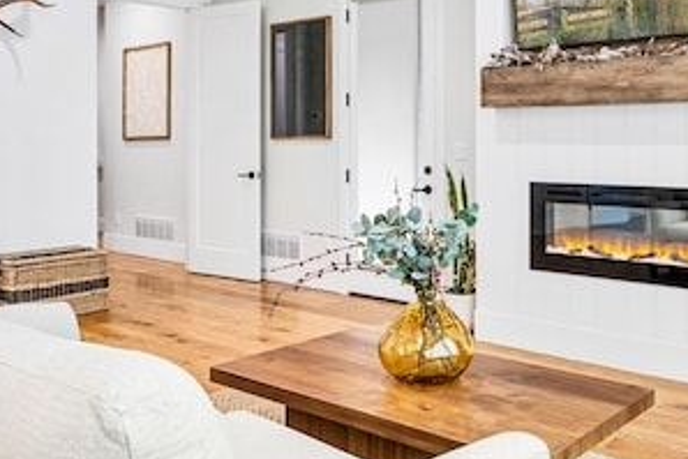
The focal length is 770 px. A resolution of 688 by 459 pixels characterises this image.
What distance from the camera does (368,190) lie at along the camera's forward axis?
575 cm

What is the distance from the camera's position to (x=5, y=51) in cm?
544

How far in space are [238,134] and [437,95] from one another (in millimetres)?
2030

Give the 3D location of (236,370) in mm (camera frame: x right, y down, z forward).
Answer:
(-306, 420, 2476)

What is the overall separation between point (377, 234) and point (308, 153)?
3.97 metres

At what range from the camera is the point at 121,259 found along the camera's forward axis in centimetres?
799

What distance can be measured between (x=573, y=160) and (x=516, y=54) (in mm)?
648

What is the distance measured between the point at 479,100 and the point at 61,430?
11.7 ft

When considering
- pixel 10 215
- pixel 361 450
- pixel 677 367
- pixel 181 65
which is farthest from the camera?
pixel 181 65

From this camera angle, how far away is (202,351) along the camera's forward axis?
14.2 ft

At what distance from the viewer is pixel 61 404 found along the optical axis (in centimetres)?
89

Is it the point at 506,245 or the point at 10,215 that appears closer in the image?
the point at 506,245

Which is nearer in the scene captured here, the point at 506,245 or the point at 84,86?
the point at 506,245

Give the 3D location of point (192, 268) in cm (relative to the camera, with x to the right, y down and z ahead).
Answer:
(-123, 32, 696)

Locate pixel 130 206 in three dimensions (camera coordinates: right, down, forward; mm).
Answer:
(-2080, -257, 8335)

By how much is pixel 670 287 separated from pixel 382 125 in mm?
2718

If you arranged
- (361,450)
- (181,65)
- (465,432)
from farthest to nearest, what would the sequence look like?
(181,65)
(361,450)
(465,432)

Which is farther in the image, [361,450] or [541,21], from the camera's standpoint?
[541,21]

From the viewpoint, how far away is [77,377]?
2.98 ft

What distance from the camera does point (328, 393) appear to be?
2197 millimetres

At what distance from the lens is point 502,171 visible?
13.6ft

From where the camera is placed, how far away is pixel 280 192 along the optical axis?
6.33 metres

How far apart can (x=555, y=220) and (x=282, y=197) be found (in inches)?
112
